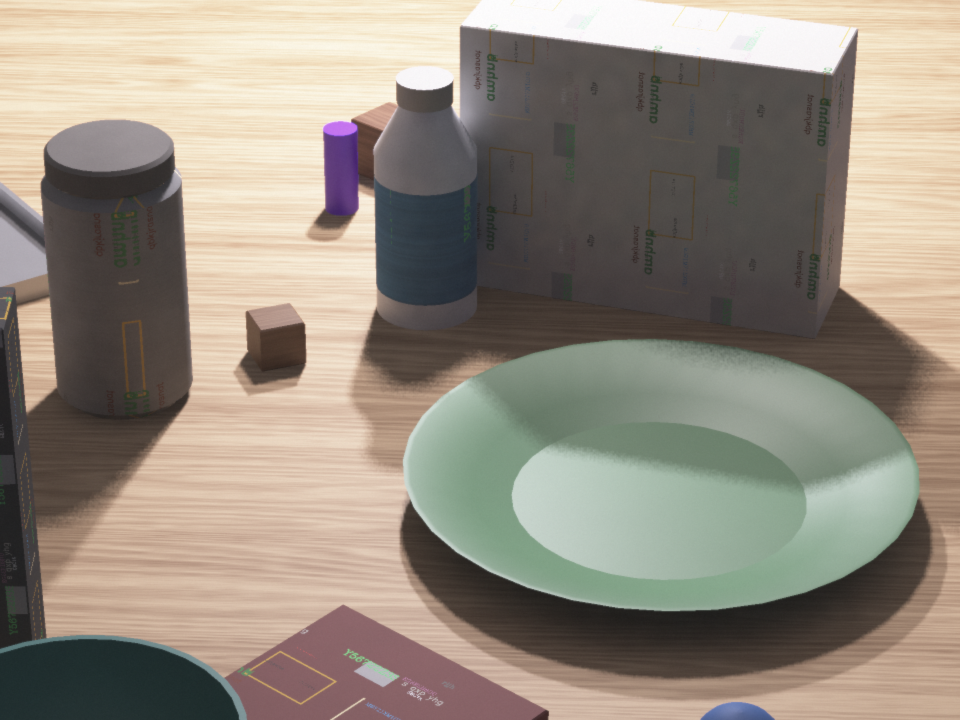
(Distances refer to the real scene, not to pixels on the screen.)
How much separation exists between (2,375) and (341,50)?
735 millimetres

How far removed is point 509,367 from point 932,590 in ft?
0.84

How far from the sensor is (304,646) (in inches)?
48.52

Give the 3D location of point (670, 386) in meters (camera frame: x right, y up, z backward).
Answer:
(0.097, -0.013, -1.450)

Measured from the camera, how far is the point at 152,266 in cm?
140.3

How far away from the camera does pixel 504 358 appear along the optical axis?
149.9cm

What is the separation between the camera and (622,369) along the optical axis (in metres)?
1.46

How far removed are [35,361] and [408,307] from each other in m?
0.20

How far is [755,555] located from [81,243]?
1.183ft

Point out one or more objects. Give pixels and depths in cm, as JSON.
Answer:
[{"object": "cylinder", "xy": [341, 168], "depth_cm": 163.0}, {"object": "jar", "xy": [116, 268], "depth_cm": 139.5}]

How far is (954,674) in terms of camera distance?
4.115ft

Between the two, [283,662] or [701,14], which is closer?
[283,662]

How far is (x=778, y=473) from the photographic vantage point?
1.39m

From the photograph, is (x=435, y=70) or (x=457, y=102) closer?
(x=435, y=70)

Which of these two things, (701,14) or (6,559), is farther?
(701,14)

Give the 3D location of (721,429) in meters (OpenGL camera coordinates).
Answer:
(0.121, -0.035, -1.428)

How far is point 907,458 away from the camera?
4.493 feet

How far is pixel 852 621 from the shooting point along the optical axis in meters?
1.29
